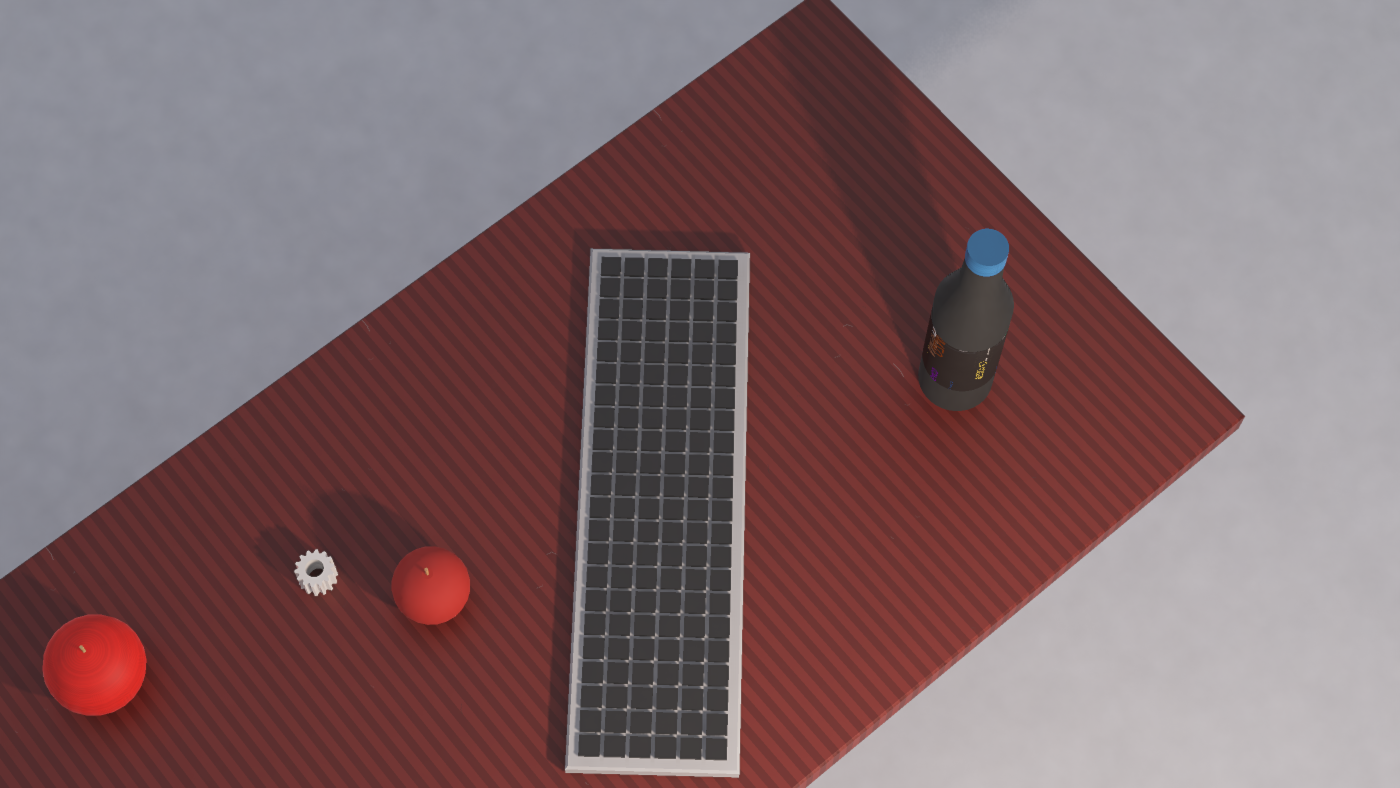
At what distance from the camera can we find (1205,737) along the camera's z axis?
2.459 metres

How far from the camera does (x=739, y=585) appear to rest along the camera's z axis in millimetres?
1872

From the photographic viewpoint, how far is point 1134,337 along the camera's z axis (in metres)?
1.972

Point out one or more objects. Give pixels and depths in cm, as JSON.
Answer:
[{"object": "keyboard", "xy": [661, 516], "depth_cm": 189.4}, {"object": "gear", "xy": [313, 564], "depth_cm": 188.1}]

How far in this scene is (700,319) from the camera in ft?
6.423

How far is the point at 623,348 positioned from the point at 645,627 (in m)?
0.234

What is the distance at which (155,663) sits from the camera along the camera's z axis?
186.0 cm

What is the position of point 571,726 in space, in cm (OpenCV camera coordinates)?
(-9.6, 24.9, 182.7)

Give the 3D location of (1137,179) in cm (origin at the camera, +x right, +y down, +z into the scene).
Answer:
(48.7, -23.9, 271.1)

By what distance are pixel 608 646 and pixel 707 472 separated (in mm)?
161

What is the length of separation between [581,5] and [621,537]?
3.517ft

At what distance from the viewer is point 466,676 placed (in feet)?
6.092

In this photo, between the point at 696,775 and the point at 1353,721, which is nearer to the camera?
the point at 696,775

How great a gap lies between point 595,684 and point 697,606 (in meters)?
0.098

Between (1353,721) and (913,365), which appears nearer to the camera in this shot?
(913,365)

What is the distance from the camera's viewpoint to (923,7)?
2798mm

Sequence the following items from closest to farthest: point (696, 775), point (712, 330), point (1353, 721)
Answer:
1. point (696, 775)
2. point (712, 330)
3. point (1353, 721)

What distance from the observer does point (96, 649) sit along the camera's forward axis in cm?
179.2
